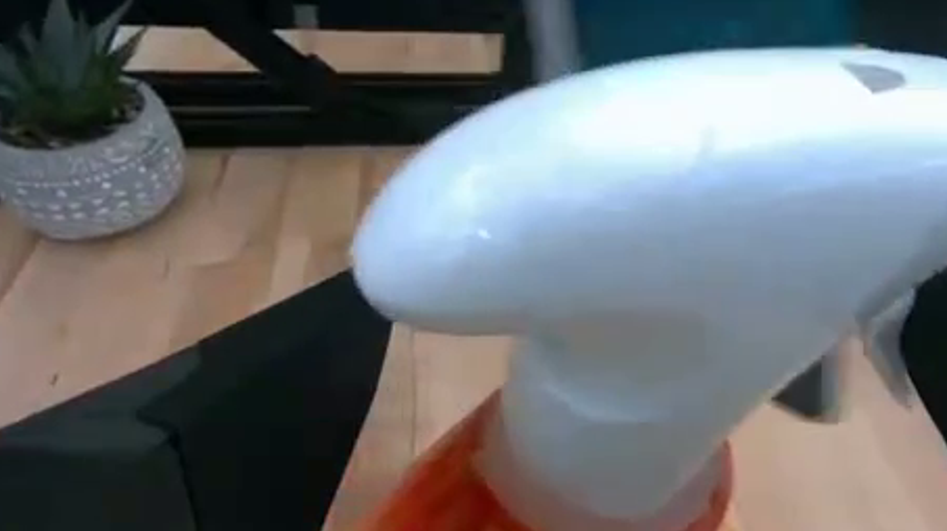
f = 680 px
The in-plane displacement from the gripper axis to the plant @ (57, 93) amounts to 28.3 cm to the left and 3.1 cm down.
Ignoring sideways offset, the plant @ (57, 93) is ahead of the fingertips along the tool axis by 24.7 cm.
